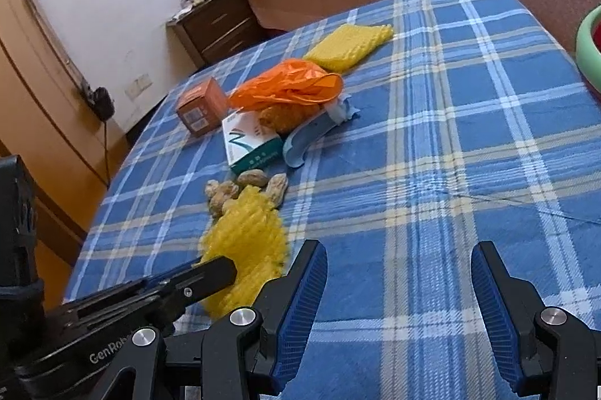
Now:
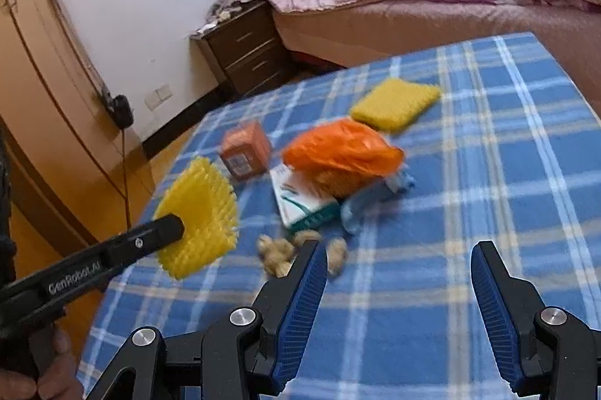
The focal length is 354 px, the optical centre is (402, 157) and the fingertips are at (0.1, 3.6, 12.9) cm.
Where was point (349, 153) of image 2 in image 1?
[289, 86]
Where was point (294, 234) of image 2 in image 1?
[239, 175]
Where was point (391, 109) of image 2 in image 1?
[341, 50]
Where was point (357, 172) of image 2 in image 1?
[297, 104]
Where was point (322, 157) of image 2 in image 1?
[263, 94]
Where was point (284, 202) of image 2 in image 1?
[231, 145]
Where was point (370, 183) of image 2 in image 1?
[312, 115]
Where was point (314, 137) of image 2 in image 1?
[259, 78]
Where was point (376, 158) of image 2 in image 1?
[317, 89]
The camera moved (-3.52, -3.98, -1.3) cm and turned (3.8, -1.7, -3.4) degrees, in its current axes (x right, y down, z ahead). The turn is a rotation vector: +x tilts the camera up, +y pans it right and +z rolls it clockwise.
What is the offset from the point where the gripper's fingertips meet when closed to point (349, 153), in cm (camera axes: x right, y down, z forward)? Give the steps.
Match in image 1: (289, 86)
Lens distortion: too large to triangulate
Depth ~ 27.9 cm
Right of the camera = (x - centre x) * depth / focal length = (349 - 402) * 27.9 / 354 = -4.2 cm
Down from the camera = (y - centre y) * depth / focal length = (153 - 157) * 27.9 / 354 = -0.3 cm
Offset = (right, down, depth) - fingertips = (-4.2, -0.3, 27.9) - (0.1, 3.6, 12.9) = (-4.3, -3.9, 15.0) cm
Is that point where the fingertips would close? no
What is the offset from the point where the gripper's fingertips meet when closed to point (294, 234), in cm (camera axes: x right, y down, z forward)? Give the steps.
Match in image 1: (239, 175)
Lens distortion: too large to triangulate
Depth ~ 28.2 cm
Right of the camera ~ -9.0 cm
Down from the camera ~ 6.5 cm
Offset = (right, down, depth) - fingertips = (-9.0, 6.5, 28.2) - (0.1, 3.6, 12.9) = (-9.1, 2.9, 15.3) cm
Is that point where the fingertips would close? no
